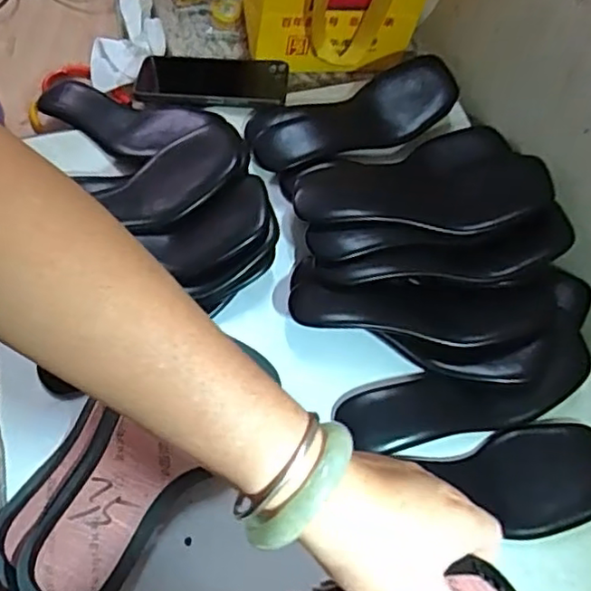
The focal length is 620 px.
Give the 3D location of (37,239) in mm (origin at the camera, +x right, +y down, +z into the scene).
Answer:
(-103, -22, 234)

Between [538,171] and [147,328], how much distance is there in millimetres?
449

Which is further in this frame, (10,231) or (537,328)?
(537,328)

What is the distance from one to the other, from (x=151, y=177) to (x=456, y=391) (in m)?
0.320

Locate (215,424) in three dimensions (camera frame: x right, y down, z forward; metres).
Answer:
(-0.036, 0.056, 0.266)

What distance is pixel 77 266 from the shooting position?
0.796 ft

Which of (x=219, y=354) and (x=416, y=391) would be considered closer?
(x=219, y=354)

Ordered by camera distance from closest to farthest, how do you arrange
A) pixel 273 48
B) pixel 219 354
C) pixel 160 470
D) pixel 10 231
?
pixel 10 231 → pixel 219 354 → pixel 160 470 → pixel 273 48

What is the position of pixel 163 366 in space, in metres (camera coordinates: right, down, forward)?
(-0.057, 0.030, 0.258)

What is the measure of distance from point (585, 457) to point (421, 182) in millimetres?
266

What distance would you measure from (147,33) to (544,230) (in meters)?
0.475

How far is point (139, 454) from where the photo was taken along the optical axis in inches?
17.92

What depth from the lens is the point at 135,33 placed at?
27.33 inches

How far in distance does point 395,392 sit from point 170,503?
20.7cm

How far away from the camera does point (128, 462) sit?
454mm

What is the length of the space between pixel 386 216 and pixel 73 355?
0.358 meters

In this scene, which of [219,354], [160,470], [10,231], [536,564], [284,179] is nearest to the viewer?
[10,231]

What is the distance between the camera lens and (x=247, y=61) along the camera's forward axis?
68.4cm

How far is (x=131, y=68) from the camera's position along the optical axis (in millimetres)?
702

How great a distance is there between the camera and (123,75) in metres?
0.685

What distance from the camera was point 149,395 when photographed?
0.857 feet

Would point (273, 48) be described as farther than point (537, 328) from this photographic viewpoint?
Yes

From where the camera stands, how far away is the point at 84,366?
255 mm
